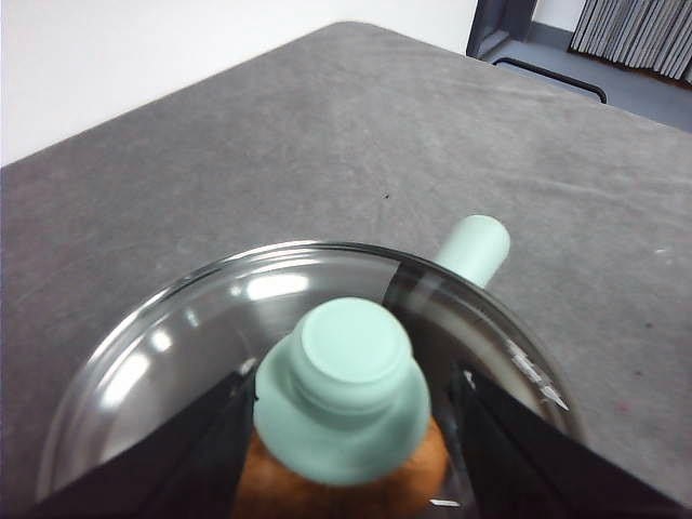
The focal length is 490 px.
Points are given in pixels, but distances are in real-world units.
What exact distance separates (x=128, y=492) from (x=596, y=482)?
2.67 inches

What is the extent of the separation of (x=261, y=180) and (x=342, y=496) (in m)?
0.379

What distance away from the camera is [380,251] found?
0.707 ft

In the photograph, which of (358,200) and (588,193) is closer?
(358,200)

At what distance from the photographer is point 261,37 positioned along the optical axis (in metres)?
0.657

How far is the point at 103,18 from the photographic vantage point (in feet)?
1.525

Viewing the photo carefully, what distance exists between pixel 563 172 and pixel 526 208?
0.091 metres

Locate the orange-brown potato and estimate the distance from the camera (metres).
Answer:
(433, 476), 0.144 metres

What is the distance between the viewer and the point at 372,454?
0.124 meters

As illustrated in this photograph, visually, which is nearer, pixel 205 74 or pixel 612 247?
pixel 612 247

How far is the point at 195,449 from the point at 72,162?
1.499 ft

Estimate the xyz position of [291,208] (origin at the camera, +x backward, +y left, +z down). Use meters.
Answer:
(-0.447, 0.057, -0.048)

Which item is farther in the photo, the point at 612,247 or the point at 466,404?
the point at 612,247

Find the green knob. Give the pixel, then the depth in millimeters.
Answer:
(341, 380), 117 millimeters

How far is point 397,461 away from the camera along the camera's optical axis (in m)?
0.126

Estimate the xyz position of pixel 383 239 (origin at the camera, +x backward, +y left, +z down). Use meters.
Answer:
(-0.430, -0.026, -0.018)

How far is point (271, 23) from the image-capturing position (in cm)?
66.4

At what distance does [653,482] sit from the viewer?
30.0 cm

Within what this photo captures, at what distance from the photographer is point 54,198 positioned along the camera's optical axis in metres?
0.420
